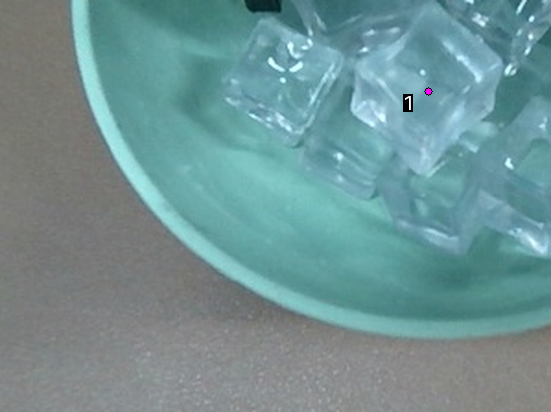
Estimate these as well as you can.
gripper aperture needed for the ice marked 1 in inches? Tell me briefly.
Edge to edge, the ice marked 1 spans 1 in.
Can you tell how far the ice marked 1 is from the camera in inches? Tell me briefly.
Looking through the camera, the ice marked 1 is about 6 in away.
